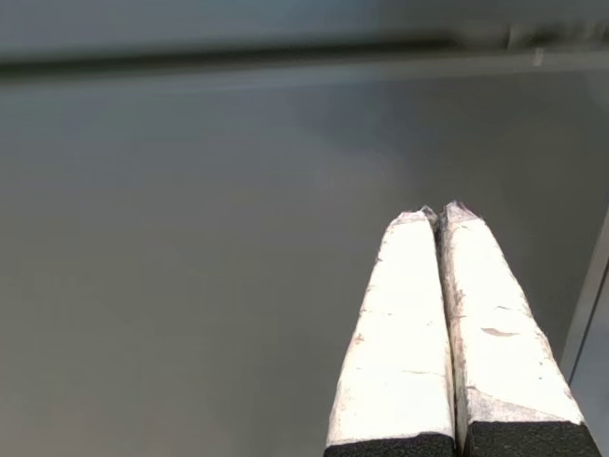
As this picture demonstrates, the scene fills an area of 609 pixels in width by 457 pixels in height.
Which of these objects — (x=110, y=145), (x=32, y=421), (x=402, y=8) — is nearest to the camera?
(x=402, y=8)

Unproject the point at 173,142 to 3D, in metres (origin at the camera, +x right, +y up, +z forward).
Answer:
(-0.054, 0.036, 0.266)

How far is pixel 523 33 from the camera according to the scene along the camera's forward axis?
0.715 feet

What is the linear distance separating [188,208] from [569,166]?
174 millimetres

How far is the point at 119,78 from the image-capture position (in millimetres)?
246

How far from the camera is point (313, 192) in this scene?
0.914 feet

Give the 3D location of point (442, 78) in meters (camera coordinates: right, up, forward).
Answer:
(0.054, 0.057, 0.232)

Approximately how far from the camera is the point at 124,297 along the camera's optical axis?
1.127 feet

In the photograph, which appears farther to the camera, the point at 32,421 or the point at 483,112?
the point at 32,421

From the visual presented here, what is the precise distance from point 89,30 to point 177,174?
0.07 meters

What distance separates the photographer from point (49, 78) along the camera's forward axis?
250mm

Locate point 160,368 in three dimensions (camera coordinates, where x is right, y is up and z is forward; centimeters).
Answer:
(-8.9, -9.0, 39.5)

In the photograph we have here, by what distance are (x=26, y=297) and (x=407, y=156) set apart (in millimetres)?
224

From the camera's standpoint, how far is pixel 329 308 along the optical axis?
1.119 ft

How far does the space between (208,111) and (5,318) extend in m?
0.20

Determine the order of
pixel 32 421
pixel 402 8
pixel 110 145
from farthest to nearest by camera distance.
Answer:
1. pixel 32 421
2. pixel 110 145
3. pixel 402 8

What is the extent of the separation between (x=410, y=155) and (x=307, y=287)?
4.06 inches

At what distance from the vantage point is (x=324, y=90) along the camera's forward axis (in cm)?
24.1

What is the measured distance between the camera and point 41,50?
242 millimetres

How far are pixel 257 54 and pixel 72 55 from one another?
0.07 metres

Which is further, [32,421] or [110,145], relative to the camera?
[32,421]

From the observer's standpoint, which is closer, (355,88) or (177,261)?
(355,88)

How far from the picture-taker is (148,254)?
0.32 meters
